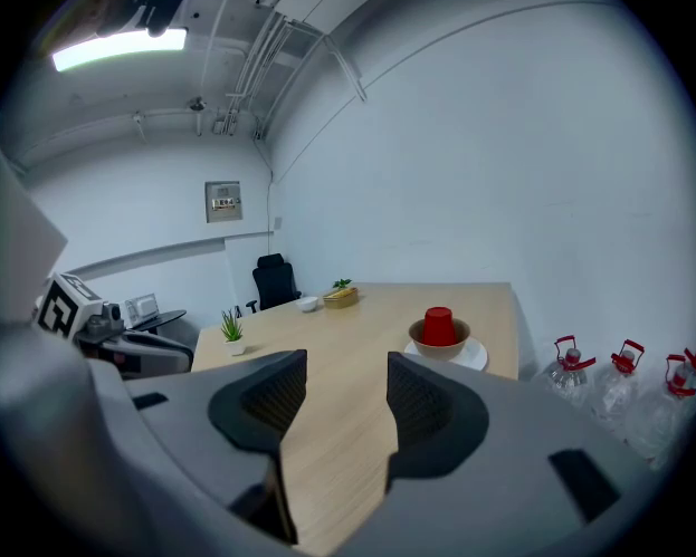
In this image, which is closer: point (348, 399) or point (480, 257)? Tell me briefly.
=> Point (348, 399) sits closer.
Which object has the greater depth, point (248, 330) or point (403, 277)? Tell me briefly.
=> Point (403, 277) is further away.
what depth is point (316, 403) at
In centimetres, please. Tell me briefly.
=> It's 23.7cm away.
Distance of point (403, 260) from camera < 40cm? (yes/no)
=> no
How far from the camera would you say point (305, 128) is, in centimetres? Tell me briefly.
=> 135.4cm.
